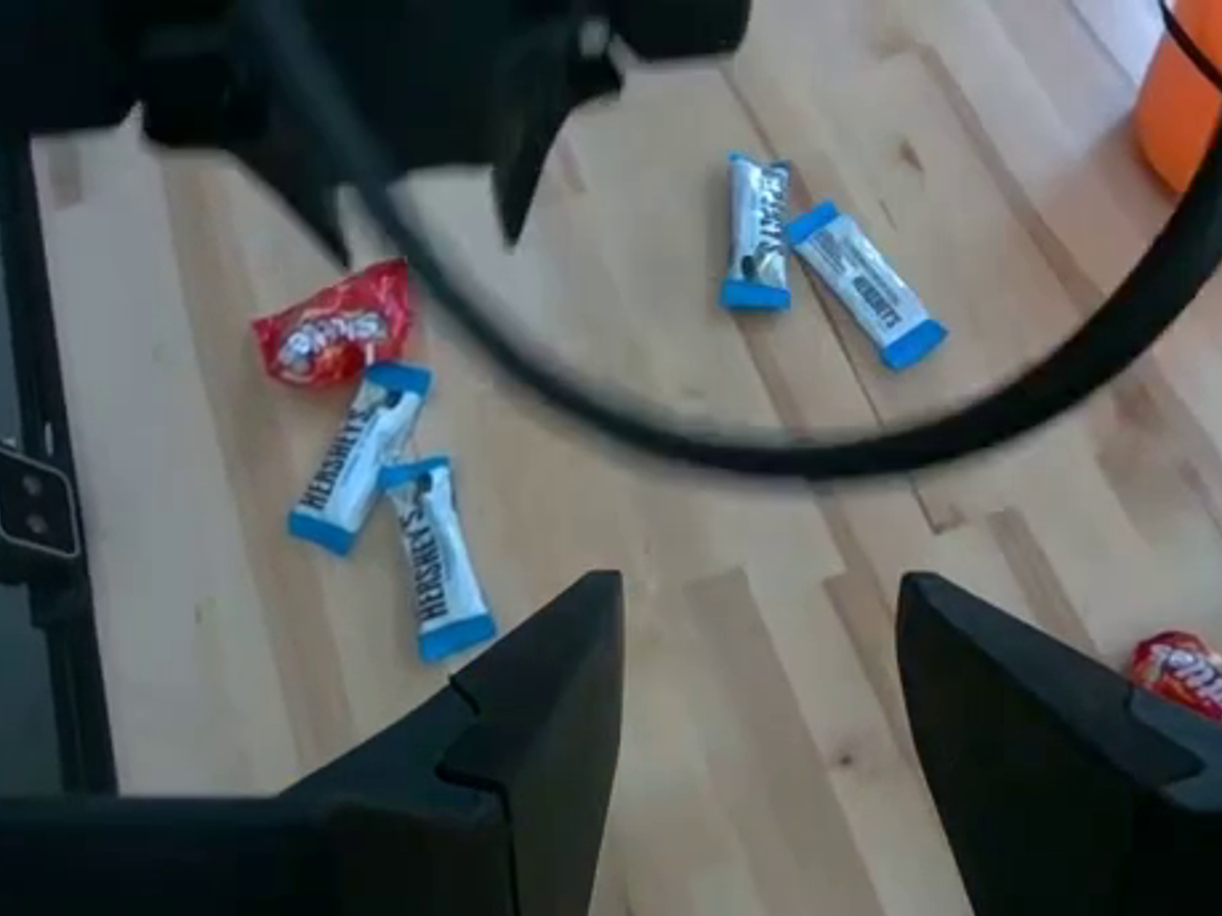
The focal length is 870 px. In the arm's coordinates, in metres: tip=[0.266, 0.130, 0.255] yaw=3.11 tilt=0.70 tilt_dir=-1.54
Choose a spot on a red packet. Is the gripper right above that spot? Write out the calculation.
Red packet: at (342, 331)
Going straight down, the gripper lands at: (756, 731)
Error right in the image ≈ -0.194 m
Error up in the image ≈ 0.179 m
Image right, in the arm's axes = (cos(yaw), sin(yaw)) = (cos(3.11), sin(3.11)) = (-1.000, 0.032)
Image up, in the arm's axes = (-sin(yaw), cos(yaw)) = (-0.032, -1.000)
Move = error right × image right + error up × image up = -0.194 × (-1.000, 0.032) + 0.179 × (-0.032, -1.000) = (0.188, -0.185) m
Goal = tip + move = (0.266, 0.130) + (0.188, -0.185) = (0.454, -0.055) m
Distance to move = √(0.188² + (-0.185)²) = 0.264 m
Lined up (within 0.02 m)? 0.264 ≥ 0.02, so no
